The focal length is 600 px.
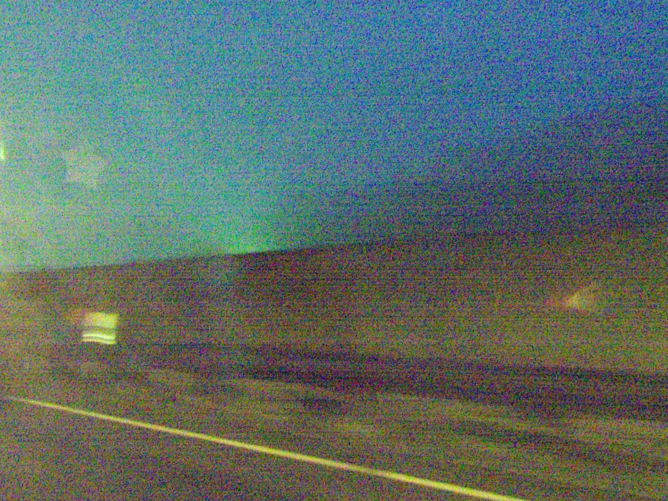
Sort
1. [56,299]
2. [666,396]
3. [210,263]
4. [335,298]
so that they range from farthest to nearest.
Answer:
1. [56,299]
2. [210,263]
3. [335,298]
4. [666,396]

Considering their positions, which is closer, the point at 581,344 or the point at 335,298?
the point at 581,344

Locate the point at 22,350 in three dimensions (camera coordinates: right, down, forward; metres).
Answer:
(-5.93, 1.84, 10.82)

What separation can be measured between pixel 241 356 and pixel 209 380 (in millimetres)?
977

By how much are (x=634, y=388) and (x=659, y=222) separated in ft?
5.75

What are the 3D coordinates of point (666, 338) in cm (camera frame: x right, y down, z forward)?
(310, 81, 606)

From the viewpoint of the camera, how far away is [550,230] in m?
6.68

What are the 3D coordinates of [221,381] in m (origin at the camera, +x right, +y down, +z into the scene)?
(-1.76, 1.99, 9.23)

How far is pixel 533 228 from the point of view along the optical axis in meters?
6.79

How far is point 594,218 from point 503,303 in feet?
4.02

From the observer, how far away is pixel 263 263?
8886 mm

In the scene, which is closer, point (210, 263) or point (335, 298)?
point (335, 298)

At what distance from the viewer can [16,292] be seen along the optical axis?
13.3 meters

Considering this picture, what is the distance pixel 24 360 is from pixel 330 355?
8.65 metres

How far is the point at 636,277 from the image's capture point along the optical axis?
623cm

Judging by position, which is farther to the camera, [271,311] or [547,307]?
[271,311]

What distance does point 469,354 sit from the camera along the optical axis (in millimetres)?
7096

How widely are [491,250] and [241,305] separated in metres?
3.89

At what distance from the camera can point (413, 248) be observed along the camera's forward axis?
7.55 metres

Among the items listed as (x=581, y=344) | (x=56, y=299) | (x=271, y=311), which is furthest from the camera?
(x=56, y=299)

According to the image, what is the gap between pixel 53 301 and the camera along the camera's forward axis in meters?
12.3

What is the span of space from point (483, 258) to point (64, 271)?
8809 millimetres

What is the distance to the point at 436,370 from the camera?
7.07m
